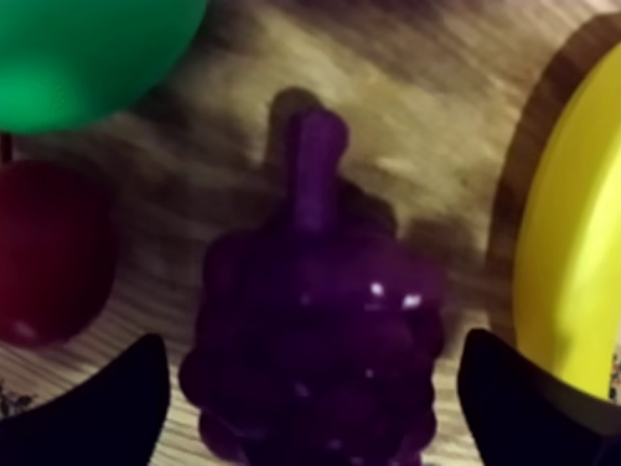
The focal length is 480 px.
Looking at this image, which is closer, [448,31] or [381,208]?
[448,31]

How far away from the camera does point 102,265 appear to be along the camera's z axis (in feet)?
0.36

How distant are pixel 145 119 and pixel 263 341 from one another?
2.74 inches

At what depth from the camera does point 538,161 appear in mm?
136

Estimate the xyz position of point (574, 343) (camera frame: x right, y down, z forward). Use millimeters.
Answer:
(75, 31, 118)

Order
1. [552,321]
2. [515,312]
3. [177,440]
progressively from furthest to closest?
[177,440]
[515,312]
[552,321]

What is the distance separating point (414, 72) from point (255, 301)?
74 millimetres

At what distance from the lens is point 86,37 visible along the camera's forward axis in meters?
0.07

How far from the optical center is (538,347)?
0.13m

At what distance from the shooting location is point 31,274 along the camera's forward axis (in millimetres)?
94

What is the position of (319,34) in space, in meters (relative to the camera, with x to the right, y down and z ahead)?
(0.002, -0.053, 0.119)

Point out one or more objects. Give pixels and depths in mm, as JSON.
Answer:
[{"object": "banana", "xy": [601, 197], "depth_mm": 102}, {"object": "wooden board", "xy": [434, 112], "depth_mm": 129}, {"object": "pear", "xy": [50, 56], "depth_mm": 67}]

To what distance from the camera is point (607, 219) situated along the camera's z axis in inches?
4.09

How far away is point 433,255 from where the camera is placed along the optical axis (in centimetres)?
14.7

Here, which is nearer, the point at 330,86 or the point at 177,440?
the point at 330,86

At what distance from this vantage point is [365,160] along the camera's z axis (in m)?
0.13

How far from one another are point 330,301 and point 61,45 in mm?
73

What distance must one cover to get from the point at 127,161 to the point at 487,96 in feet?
0.34
